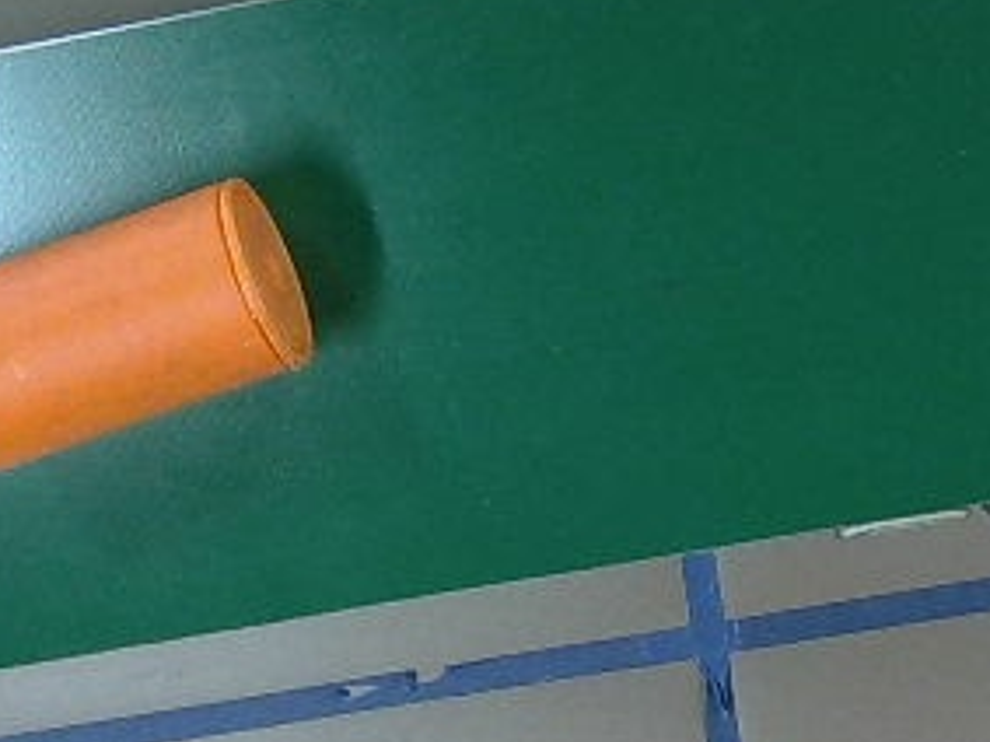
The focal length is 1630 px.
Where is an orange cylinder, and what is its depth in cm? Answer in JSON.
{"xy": [96, 334], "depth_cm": 36.7}
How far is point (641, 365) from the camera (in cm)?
39.2
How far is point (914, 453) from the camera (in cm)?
39.3
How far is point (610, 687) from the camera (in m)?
0.481
